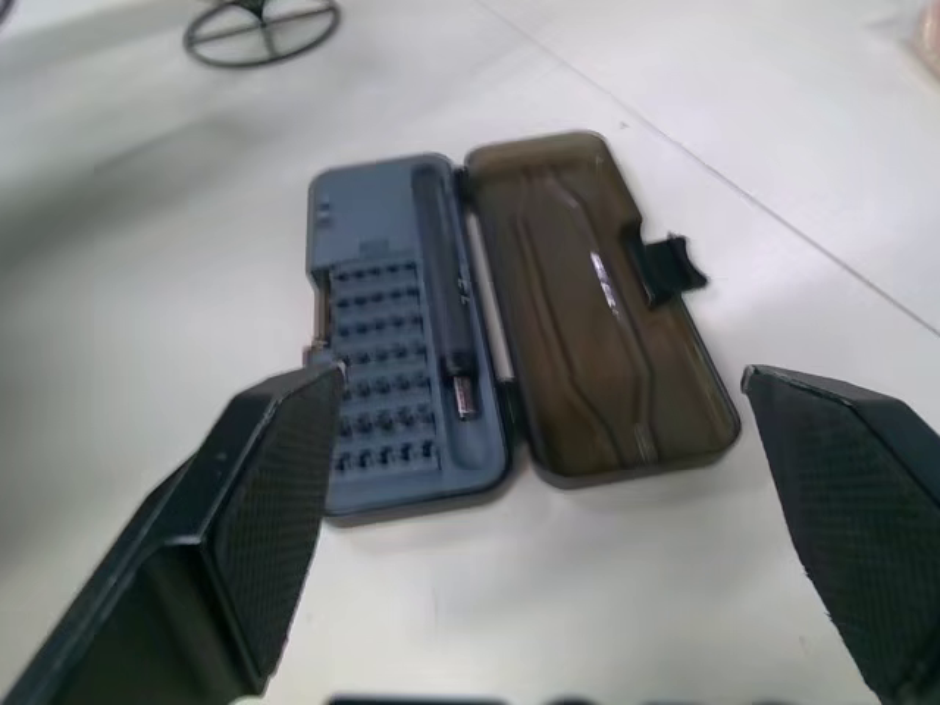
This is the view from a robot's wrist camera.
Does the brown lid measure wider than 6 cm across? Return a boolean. true
